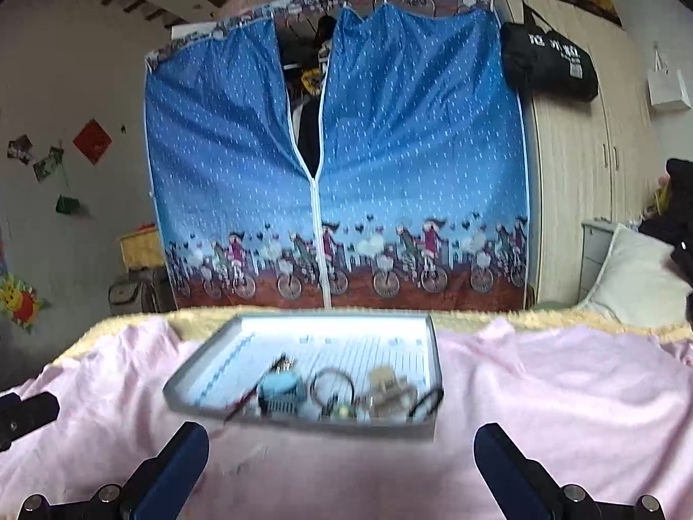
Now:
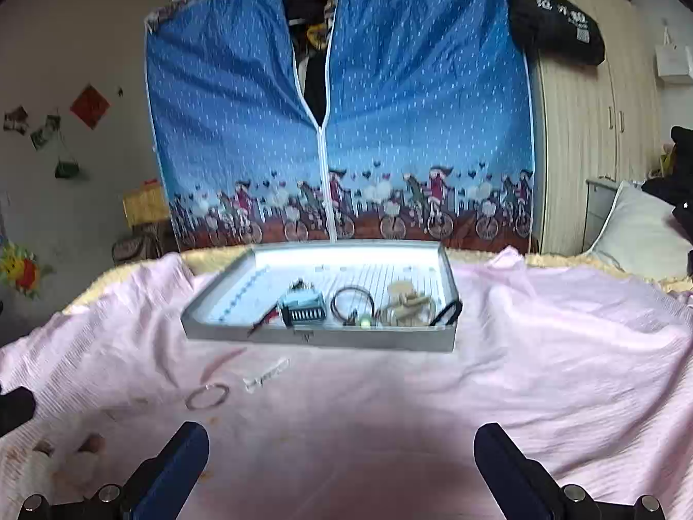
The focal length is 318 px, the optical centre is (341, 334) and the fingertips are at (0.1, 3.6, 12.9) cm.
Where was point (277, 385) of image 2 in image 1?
[253, 476]
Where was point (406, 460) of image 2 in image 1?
out of view
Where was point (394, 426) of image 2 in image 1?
out of view
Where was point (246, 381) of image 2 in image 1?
[224, 469]
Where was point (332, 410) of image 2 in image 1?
[307, 506]
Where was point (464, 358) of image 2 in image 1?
[445, 448]
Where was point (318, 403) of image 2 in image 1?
[293, 498]
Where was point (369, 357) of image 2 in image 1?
[346, 449]
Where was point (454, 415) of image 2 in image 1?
[430, 515]
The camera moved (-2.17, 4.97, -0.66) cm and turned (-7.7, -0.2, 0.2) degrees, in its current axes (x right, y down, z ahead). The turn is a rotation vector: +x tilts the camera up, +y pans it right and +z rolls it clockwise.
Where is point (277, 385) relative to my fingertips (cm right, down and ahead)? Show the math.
Match in image 1: (253, 476)
Lens distortion: too large to triangulate
Depth by eye ≈ 30.6 cm
Right of the camera = (x − centre x) × depth / focal length = (277 − 341) × 30.6 / 318 = -6.2 cm
Down from the camera = (y − centre y) × depth / focal length = (385 − 334) × 30.6 / 318 = 4.9 cm
From the fingertips = (right, down, depth) − fingertips = (-6.2, 4.9, 30.6) − (0.1, 3.6, 12.9) = (-6.3, 1.3, 17.7) cm
Would the fingertips close on that exact spot? no
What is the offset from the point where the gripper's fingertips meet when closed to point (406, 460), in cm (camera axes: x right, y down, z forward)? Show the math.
Match in image 1: out of view, so can't triangulate
Depth by eye ≈ 21.1 cm
Right of the camera ≈ 4.7 cm
Down from the camera ≈ 9.0 cm
From the fingertips = (right, down, depth) − fingertips = (4.7, 9.0, 21.1) − (0.1, 3.6, 12.9) = (4.6, 5.4, 8.2) cm
Would the fingertips close on that exact spot? no
